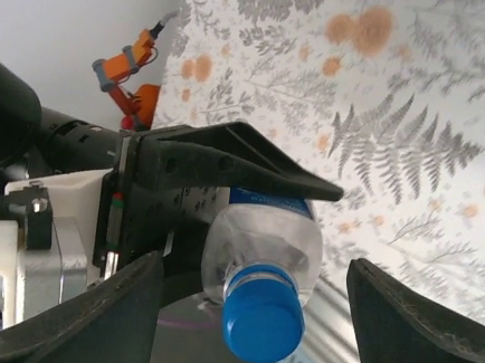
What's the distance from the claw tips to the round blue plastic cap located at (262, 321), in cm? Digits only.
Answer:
2.3
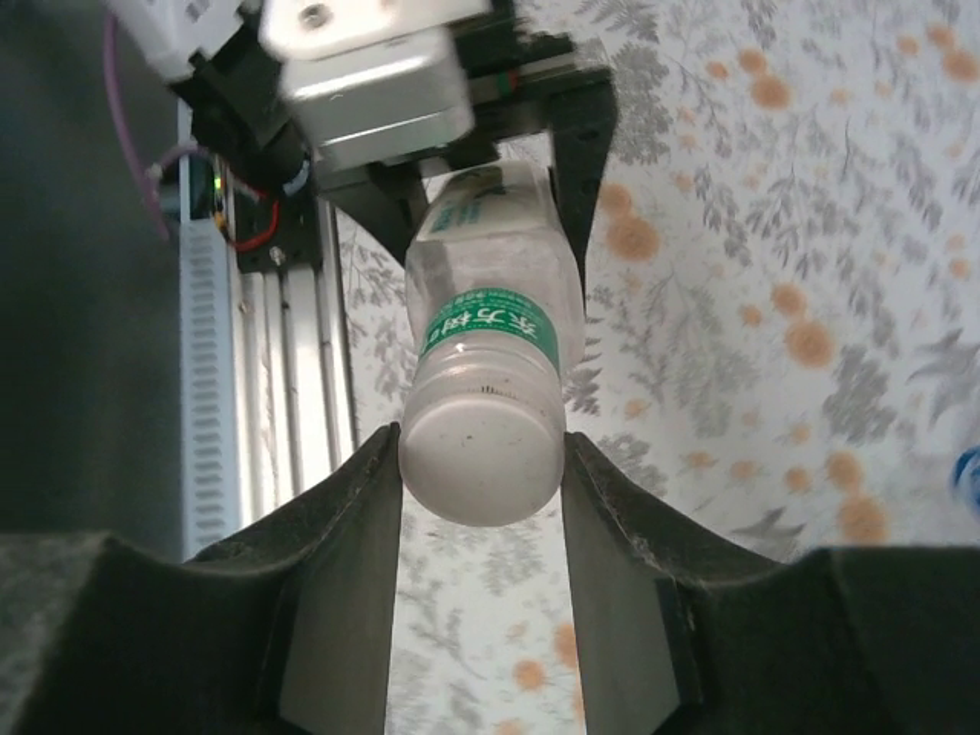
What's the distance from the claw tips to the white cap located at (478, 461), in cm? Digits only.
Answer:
0.9
